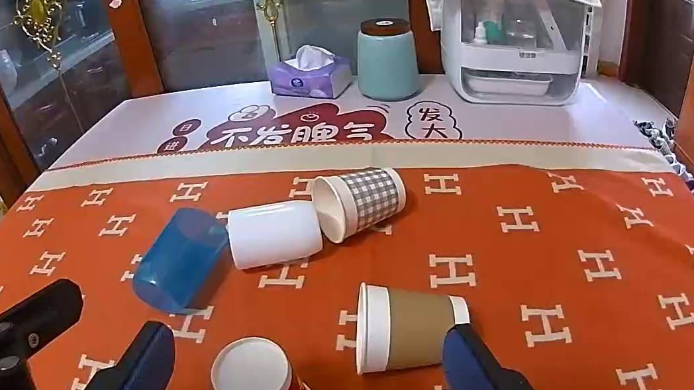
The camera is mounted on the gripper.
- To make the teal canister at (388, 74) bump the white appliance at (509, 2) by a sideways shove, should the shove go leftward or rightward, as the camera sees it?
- rightward
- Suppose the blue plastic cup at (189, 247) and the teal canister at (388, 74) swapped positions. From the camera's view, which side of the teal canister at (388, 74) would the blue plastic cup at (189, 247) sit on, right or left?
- right
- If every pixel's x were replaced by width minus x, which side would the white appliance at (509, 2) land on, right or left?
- left
